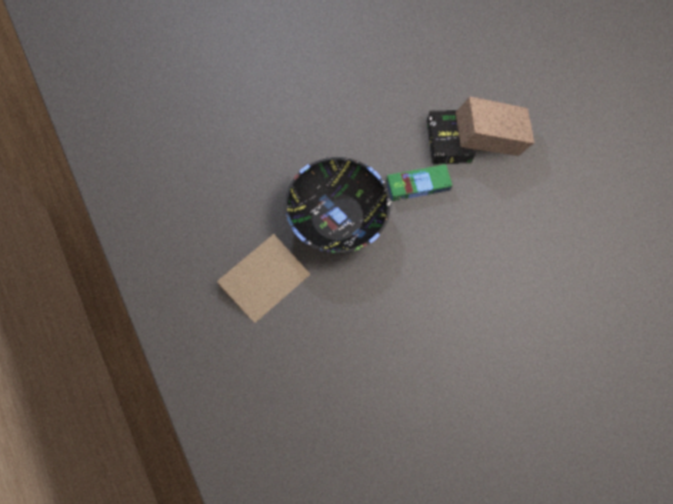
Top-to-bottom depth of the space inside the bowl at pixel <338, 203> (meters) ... 0.035 m
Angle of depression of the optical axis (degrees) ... 69°
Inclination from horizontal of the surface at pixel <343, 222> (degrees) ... 0°
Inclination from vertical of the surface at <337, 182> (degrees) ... 45°
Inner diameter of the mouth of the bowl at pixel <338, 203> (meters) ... 0.116 m
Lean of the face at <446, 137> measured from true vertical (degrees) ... 90°
